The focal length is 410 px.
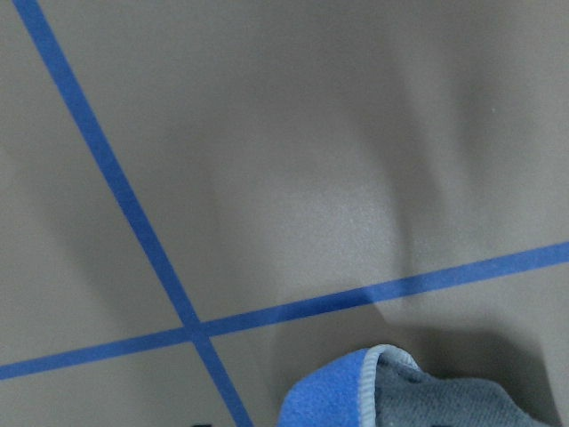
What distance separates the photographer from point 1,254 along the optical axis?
8.39 inches

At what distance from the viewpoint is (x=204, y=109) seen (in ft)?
0.557

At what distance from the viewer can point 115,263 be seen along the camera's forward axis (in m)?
0.207

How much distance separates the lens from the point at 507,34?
0.146m

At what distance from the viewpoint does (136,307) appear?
21.6cm

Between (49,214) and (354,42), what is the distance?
0.161m

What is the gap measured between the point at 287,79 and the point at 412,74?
1.86 inches

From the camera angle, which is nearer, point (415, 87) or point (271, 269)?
point (415, 87)

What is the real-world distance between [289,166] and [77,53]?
98 mm

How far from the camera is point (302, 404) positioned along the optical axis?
0.166 m

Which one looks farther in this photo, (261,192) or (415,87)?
(261,192)

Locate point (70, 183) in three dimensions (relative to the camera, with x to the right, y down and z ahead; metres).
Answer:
(-0.100, -0.013, 0.191)

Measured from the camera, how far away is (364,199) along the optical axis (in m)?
0.177

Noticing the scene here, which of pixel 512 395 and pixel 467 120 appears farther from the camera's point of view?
pixel 512 395

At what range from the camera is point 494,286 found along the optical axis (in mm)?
186

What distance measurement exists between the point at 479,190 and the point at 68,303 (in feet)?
0.695

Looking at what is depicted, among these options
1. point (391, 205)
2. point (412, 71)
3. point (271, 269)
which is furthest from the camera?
point (271, 269)

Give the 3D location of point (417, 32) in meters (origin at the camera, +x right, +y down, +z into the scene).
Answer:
(0.048, -0.065, 0.149)

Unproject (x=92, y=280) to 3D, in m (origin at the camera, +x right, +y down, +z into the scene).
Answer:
(-0.100, 0.035, 0.213)

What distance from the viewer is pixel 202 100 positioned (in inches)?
6.64

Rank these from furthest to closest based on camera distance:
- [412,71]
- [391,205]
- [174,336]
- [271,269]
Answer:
1. [174,336]
2. [271,269]
3. [391,205]
4. [412,71]

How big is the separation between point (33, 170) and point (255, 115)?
10.9cm

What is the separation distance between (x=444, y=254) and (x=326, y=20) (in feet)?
0.361
